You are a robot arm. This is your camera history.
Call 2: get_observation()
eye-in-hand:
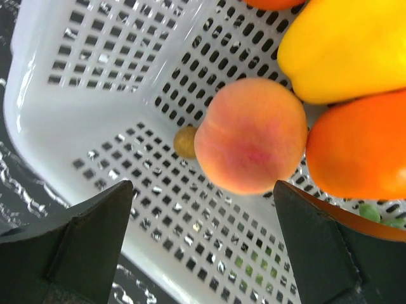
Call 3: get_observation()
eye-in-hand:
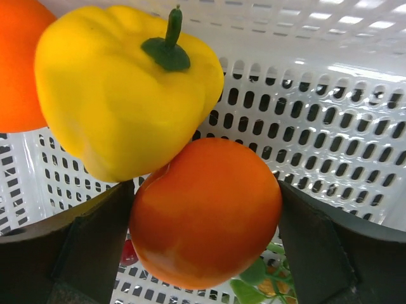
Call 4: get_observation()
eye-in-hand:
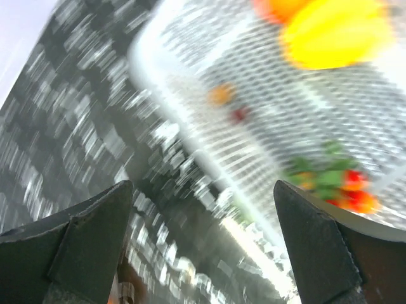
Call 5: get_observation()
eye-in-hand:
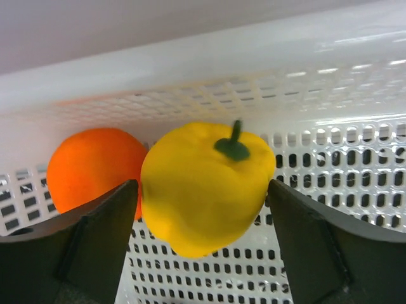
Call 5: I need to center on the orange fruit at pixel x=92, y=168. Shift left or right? left
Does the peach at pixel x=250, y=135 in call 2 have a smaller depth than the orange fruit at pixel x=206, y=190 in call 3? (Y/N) N
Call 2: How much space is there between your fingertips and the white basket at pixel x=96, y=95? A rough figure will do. 4 in
